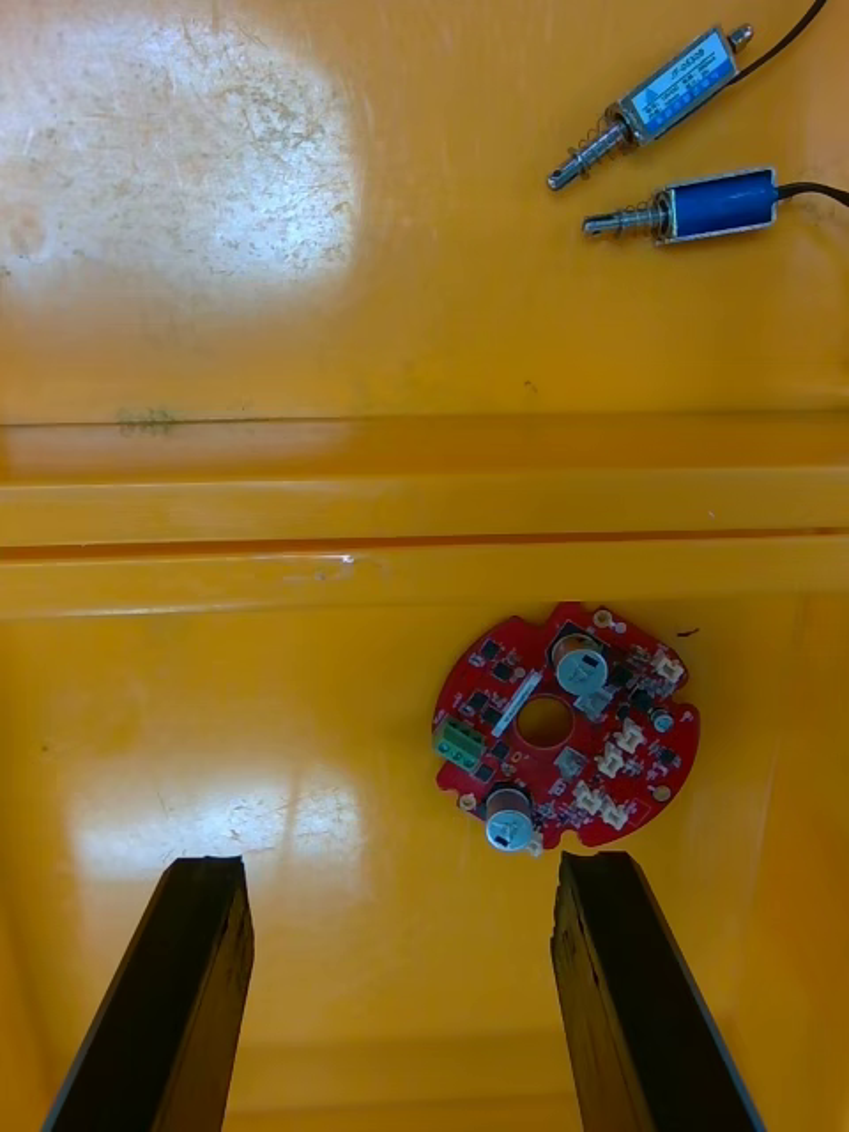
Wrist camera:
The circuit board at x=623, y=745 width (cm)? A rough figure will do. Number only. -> 9
